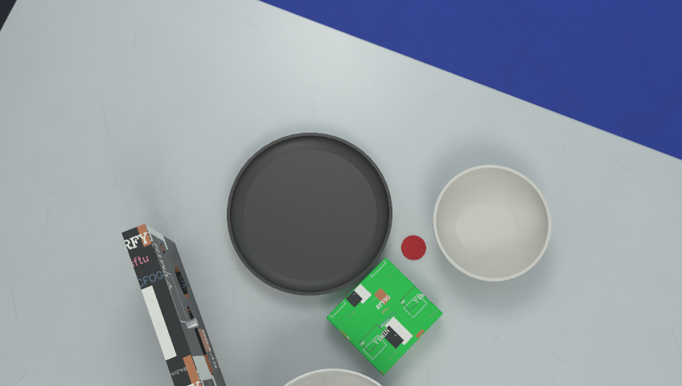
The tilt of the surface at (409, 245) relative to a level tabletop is 0 deg.
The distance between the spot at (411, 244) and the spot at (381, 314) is 8.1 centimeters.
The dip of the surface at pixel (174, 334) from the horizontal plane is 0 deg.
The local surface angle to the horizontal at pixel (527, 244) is 42 deg.
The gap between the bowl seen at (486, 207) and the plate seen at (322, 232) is 4.1 centimeters.
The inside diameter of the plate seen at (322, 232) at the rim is 16.0 centimeters.
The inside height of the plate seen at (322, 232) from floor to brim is 1.2 centimeters.
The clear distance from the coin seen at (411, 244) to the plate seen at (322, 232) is 1.7 centimeters.
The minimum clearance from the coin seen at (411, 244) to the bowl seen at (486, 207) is 2.0 centimeters.
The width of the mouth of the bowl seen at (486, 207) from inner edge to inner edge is 10.8 centimeters.
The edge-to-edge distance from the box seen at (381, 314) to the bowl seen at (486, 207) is 3.9 centimeters.
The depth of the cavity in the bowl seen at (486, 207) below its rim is 3.5 centimeters.
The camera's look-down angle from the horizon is 78 deg.
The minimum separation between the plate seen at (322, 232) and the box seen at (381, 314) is 0.3 centimeters.
